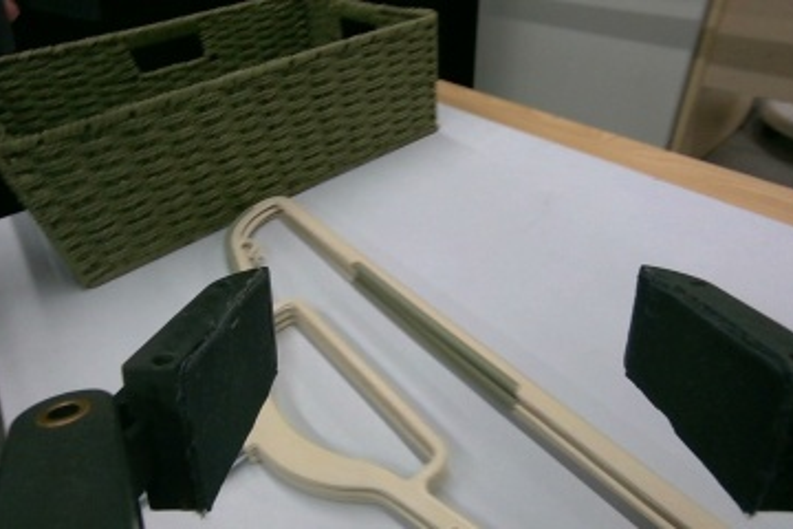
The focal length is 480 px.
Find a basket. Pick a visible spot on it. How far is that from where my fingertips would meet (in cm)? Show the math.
Where the fingertips would meet: at (446, 292), depth: about 11.2 cm
Basket: at (157, 124), depth: about 34.5 cm
Forward = object depth - fingertip depth = 34.5 - 11.2 = 23.3 cm
Right of the fingertips: about -19.1 cm
Down from the fingertips: about -10.8 cm
Total distance = sqrt(forward^2 + right^2 + down^2) = sqrt(23.3^2 + (-19.1)^2 + (-10.8)^2) = 32.0 cm
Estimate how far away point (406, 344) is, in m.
0.302
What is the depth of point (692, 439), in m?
0.081
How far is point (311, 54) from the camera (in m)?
0.398
